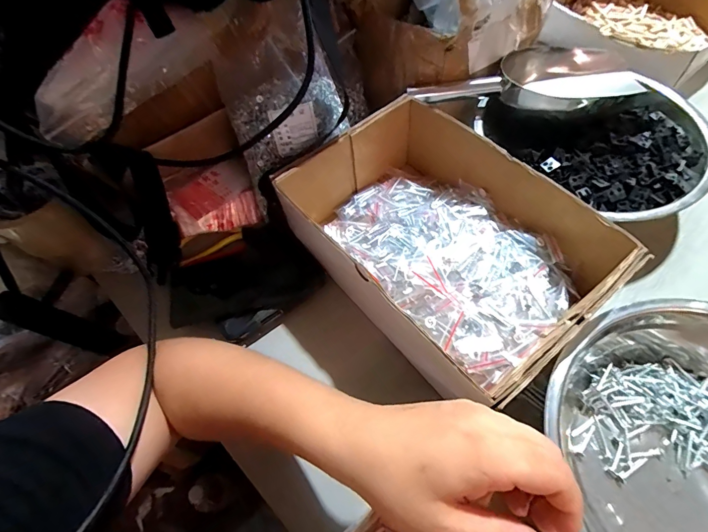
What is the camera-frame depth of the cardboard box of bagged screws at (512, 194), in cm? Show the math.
Edge pixels: (350, 129), (565, 345)
Physical size across the view ≈ 31.0 cm
Apparent size = √((565 − 350)² + (345 − 129)²) = 305 px
Focal length ≈ 370 px
Distance = focal length × physical size / apparent size = 370 × 31.0 / 305 = 37.6 cm
